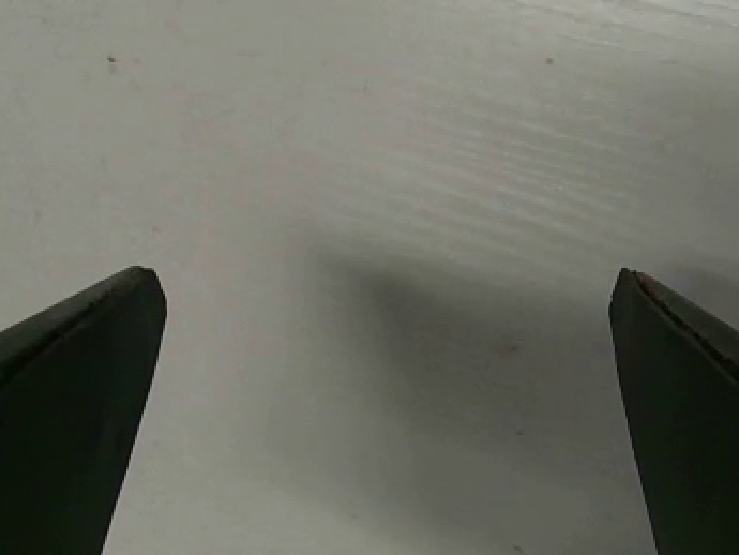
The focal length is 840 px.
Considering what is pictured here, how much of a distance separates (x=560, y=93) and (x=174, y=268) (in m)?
0.115

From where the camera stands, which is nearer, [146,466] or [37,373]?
[37,373]

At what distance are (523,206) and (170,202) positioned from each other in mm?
96

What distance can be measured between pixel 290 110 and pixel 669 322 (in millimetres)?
117

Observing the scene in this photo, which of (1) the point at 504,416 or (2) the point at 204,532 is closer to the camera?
(1) the point at 504,416

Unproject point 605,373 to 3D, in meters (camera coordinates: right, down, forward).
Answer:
(0.054, 0.022, 0.191)

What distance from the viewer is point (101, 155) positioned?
9.12 inches

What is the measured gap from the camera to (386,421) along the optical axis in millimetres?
218

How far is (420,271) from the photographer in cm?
20.2

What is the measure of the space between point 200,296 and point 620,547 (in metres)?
0.124

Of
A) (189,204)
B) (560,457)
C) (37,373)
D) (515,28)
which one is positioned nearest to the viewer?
(37,373)

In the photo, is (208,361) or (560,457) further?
(208,361)

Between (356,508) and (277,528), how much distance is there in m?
0.027

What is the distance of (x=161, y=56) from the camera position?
8.48 inches

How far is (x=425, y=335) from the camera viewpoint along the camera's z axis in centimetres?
20.7

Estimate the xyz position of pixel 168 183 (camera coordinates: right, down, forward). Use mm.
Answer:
(-53, -25, 225)

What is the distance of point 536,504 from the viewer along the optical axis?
0.207 meters

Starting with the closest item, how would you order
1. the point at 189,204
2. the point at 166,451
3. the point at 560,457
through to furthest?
1. the point at 560,457
2. the point at 189,204
3. the point at 166,451

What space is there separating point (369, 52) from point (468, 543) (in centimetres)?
12.5

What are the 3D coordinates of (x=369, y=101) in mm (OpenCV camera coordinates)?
(0, -42, 196)

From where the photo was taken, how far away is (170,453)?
0.820 ft

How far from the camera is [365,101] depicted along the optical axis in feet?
0.644

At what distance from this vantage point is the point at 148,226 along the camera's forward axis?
0.231m
